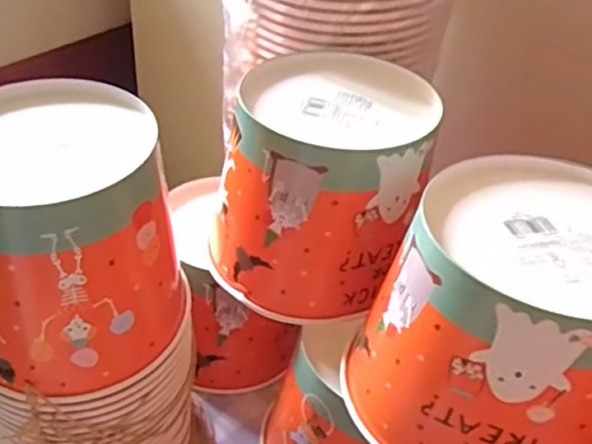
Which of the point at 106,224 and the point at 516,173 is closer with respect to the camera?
the point at 106,224

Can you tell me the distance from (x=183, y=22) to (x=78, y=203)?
92.6cm

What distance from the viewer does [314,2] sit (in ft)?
1.627

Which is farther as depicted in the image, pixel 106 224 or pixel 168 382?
pixel 168 382

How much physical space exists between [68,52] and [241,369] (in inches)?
27.26

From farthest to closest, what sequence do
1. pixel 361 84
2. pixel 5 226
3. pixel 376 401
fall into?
pixel 361 84
pixel 376 401
pixel 5 226

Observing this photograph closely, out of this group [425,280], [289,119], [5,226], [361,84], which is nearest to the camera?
[5,226]

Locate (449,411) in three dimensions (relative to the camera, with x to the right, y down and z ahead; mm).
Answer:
(79, 101, 345)

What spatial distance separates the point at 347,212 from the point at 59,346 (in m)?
0.198

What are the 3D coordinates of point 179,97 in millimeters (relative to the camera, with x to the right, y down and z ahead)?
(-228, -234, 1230)

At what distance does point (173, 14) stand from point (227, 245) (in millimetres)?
783

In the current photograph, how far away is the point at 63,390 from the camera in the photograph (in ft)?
1.175

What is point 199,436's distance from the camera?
0.523 m

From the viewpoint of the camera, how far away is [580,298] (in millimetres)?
318

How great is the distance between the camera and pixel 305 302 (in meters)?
0.456

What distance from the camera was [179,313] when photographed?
41.0 centimetres

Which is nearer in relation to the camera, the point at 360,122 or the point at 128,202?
the point at 128,202

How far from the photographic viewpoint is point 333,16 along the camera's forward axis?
0.498m

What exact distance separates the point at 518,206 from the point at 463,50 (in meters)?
0.317

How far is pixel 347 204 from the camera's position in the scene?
1.376ft

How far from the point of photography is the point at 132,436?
0.410 m

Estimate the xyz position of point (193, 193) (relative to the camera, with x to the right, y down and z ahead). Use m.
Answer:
(-0.097, -0.025, 0.590)

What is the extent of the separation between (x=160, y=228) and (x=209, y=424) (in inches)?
9.82
